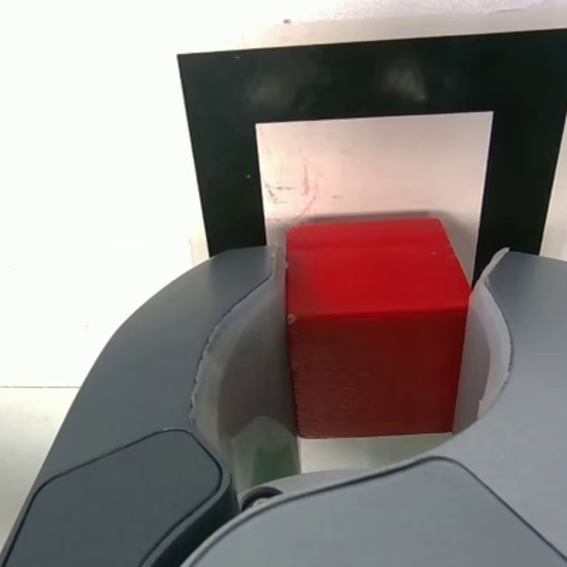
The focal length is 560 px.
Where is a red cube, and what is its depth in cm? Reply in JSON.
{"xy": [377, 289], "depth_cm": 12.1}
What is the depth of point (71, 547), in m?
0.063
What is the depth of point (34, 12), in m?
0.137
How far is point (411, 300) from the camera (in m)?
0.116
